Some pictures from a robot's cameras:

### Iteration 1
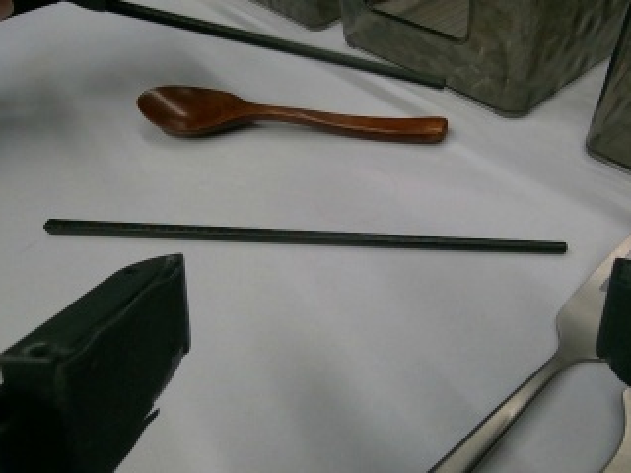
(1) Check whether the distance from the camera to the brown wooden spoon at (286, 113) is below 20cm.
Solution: No.
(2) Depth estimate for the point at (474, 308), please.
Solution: 14.9cm.
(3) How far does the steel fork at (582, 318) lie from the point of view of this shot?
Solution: 13.8cm.
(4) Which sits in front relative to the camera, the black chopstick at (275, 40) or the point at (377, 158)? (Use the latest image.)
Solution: The point at (377, 158).
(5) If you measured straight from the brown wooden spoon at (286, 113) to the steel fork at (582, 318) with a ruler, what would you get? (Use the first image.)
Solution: 17.6cm.

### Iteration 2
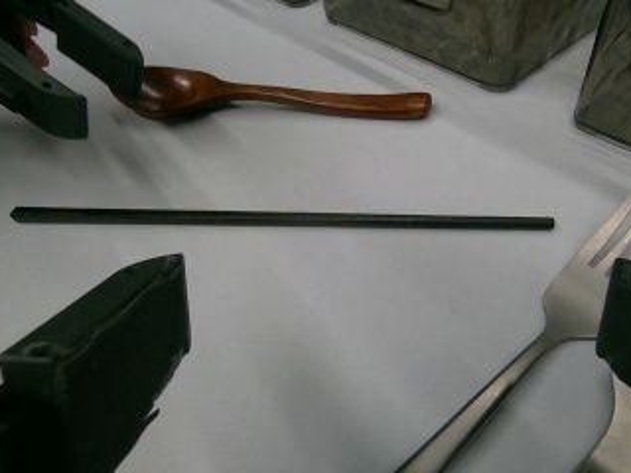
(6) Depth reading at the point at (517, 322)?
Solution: 13.1cm.
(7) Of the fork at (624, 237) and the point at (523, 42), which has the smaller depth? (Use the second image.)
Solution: The fork at (624, 237).
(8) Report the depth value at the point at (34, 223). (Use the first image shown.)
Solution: 23.4cm.
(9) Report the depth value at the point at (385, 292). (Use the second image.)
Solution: 14.9cm.
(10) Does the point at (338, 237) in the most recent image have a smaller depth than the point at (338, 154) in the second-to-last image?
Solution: Yes.
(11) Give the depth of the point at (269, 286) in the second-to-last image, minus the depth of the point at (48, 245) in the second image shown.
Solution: -2.7cm.
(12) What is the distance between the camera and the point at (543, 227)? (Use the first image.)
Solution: 16.6cm.
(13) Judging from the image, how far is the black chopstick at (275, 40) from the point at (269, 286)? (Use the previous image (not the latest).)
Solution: 22.1cm.
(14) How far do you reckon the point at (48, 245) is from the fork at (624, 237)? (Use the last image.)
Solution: 23.6cm.
